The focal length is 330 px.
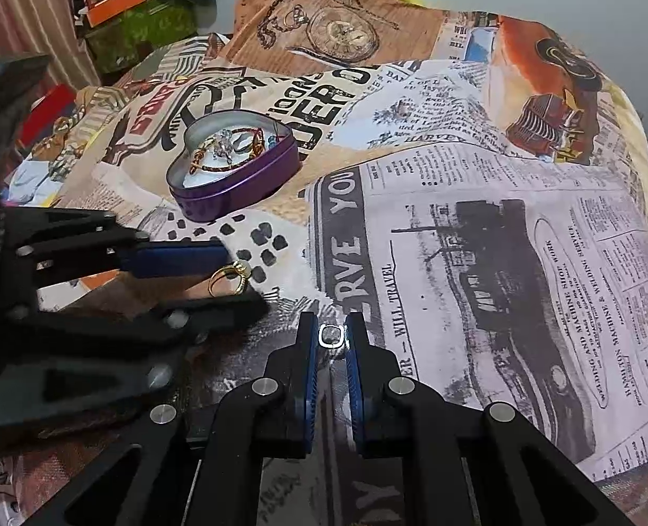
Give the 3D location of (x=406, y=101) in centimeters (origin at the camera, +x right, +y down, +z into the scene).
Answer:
(8.1, -15.8, 28.5)

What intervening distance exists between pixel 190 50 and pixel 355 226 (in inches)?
40.97

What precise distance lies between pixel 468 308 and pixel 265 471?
11.8cm

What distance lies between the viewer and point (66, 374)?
69 mm

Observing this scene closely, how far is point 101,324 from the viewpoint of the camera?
0.293 feet

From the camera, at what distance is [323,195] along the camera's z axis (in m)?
0.187

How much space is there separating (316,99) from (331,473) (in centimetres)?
30.5

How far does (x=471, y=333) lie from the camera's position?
14.3 centimetres

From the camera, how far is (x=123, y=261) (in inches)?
5.11

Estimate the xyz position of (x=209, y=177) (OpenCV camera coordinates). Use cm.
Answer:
(-8.5, -6.3, 22.6)

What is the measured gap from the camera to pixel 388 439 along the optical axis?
68 mm

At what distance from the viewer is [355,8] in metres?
0.487

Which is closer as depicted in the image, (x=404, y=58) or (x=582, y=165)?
(x=582, y=165)

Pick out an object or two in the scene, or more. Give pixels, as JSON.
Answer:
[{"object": "small silver ring", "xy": [330, 336]}]

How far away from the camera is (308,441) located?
7.0cm

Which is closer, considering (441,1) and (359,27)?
(359,27)

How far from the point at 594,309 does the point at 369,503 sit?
7.10 inches

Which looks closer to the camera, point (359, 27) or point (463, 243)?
point (463, 243)
